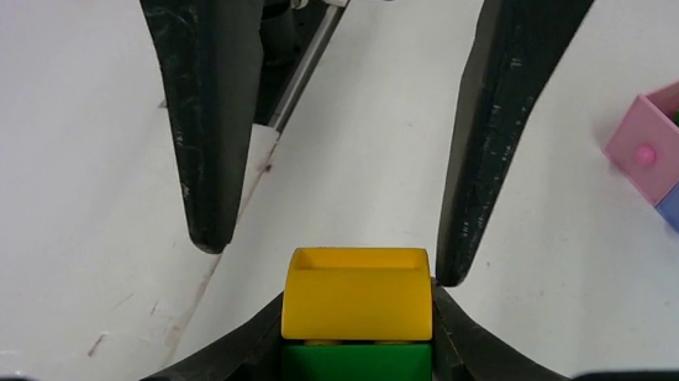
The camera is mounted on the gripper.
Prompt: What size is the yellow brick at column 347, row 292 along its longest edge?
Response: 32 millimetres

